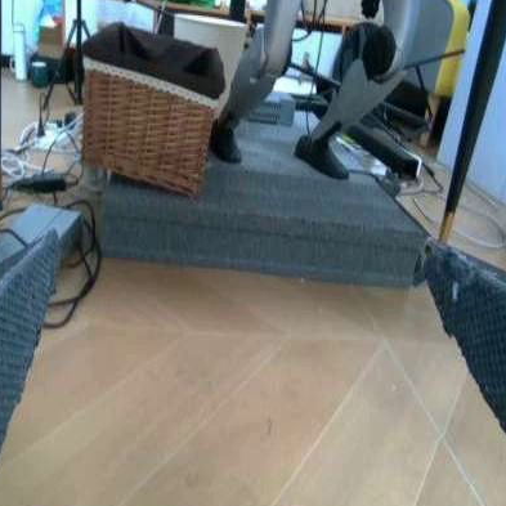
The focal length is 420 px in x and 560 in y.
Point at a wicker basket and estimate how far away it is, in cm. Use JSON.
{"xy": [148, 126], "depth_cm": 94.0}
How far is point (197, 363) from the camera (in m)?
0.74
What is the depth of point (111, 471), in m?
0.56
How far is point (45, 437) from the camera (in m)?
0.59
